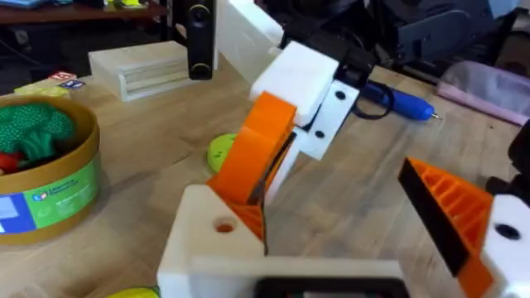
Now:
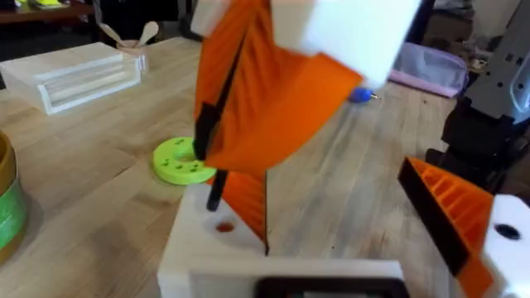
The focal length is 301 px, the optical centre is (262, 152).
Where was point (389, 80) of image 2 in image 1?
[452, 101]
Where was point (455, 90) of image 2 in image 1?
[528, 118]
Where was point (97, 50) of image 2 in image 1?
[170, 47]
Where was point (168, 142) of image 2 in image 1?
[223, 137]
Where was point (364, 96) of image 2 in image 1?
[423, 115]
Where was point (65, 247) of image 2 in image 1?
[127, 219]
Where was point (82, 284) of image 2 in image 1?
[138, 254]
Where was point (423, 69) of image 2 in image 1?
[493, 93]
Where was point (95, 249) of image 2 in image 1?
[152, 225]
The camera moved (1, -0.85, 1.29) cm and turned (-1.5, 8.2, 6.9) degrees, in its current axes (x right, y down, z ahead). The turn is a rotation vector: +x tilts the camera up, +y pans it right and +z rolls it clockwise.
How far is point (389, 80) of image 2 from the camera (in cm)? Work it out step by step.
Same point in image 1: (452, 101)
Lens distortion: small
Without the rotation = (452, 101) rotated by (1.5, -8.2, -6.9) degrees = (390, 78)
Shift in y = 78 − 80 = -2 px, too small to triangulate
Depth by eye ≈ 84.6 cm
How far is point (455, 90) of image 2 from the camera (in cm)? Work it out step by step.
Same point in image 1: (528, 118)
Lens distortion: small
Without the rotation = (528, 118) rotated by (1.5, -8.2, -6.9) degrees = (455, 88)
Shift in y = 88 − 90 = -2 px, too small to triangulate
Depth by eye ≈ 78.6 cm
